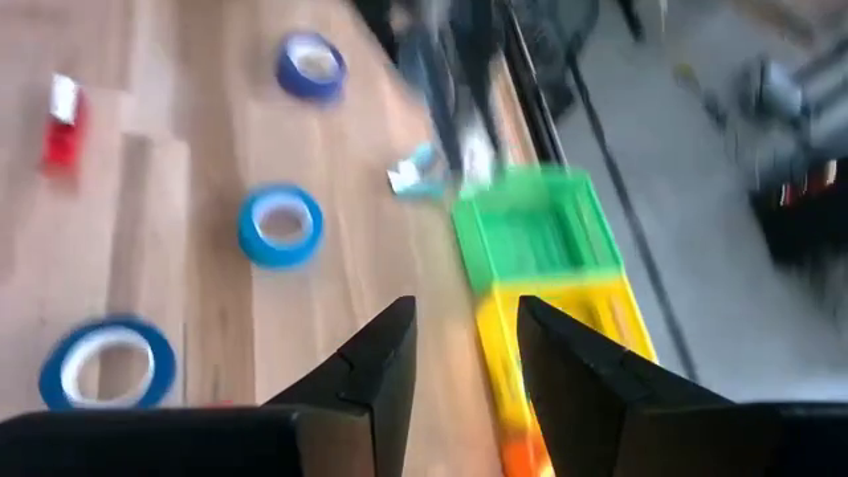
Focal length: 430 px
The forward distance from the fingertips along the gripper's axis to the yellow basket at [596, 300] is twenty-eight centimetres.
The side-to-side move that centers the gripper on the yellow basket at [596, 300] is fifteen centimetres right.
